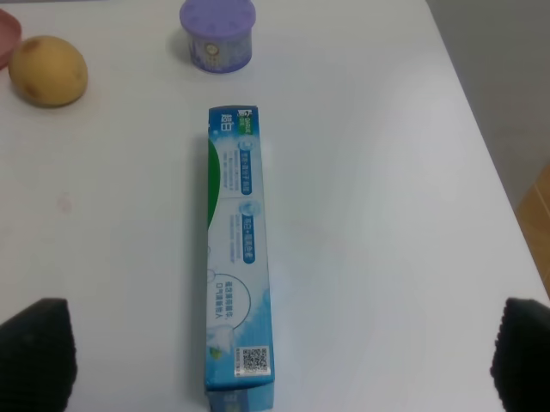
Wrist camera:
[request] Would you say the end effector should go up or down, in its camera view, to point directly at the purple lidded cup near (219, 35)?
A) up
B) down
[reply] A
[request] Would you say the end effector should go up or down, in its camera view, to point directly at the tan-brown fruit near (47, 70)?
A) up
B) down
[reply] A
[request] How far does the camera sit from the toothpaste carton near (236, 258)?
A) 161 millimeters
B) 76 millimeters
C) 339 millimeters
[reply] C
